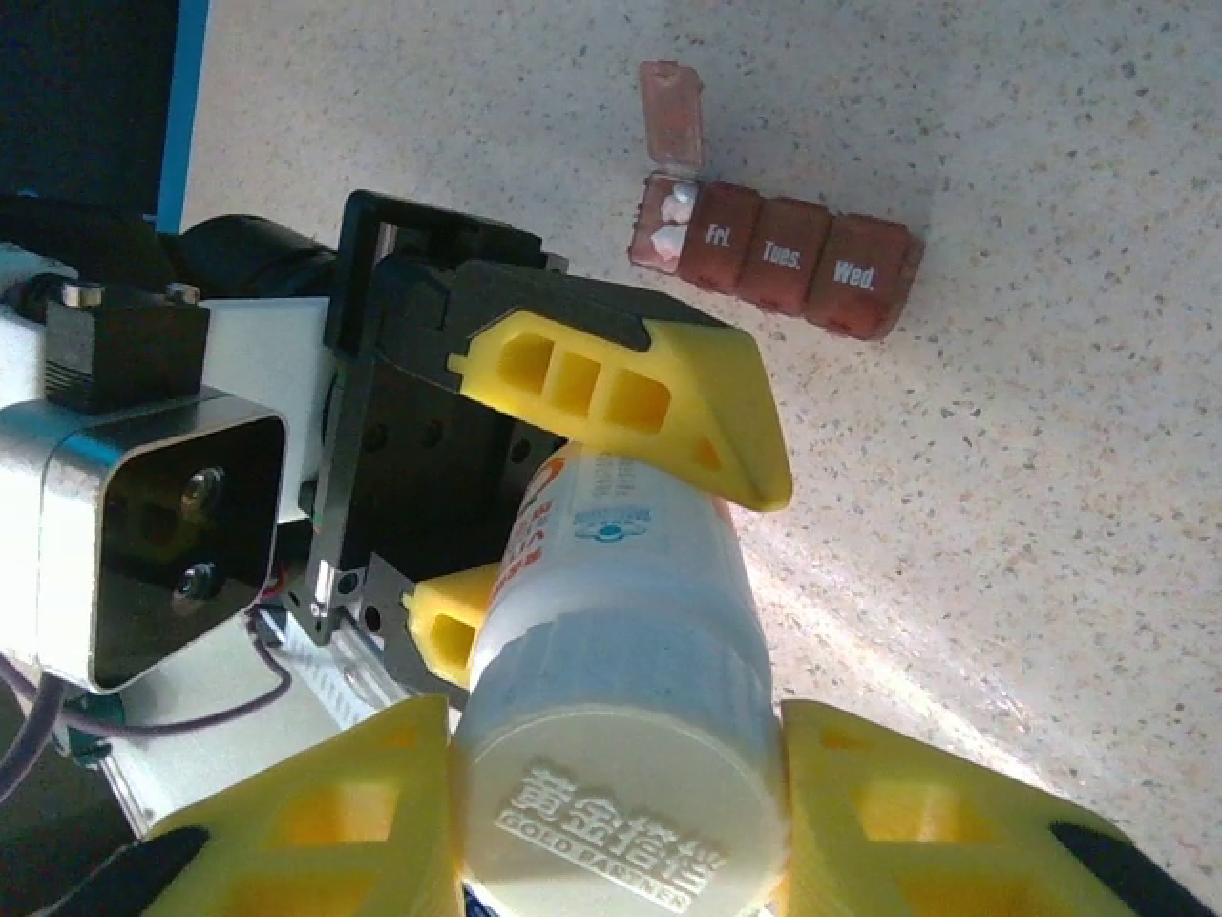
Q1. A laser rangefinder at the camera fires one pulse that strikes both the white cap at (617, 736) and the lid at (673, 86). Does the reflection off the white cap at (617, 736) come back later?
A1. no

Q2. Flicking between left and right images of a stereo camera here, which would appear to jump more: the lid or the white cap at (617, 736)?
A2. the white cap

